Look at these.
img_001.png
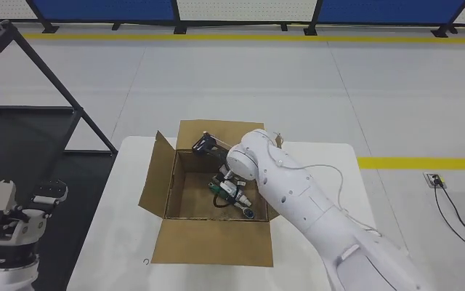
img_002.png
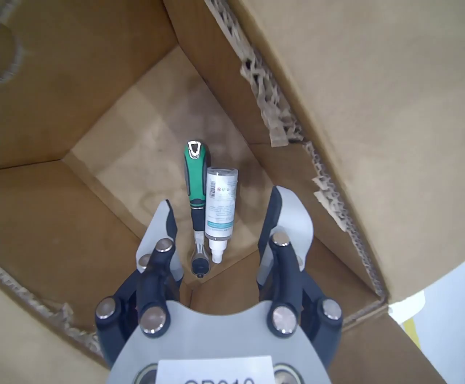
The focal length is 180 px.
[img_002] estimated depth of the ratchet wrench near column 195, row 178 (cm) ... 22.2
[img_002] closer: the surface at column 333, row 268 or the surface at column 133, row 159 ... surface at column 333, row 268
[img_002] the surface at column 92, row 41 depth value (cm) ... 11.6
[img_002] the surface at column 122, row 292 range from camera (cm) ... 7.8
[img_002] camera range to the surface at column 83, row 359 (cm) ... 13.7
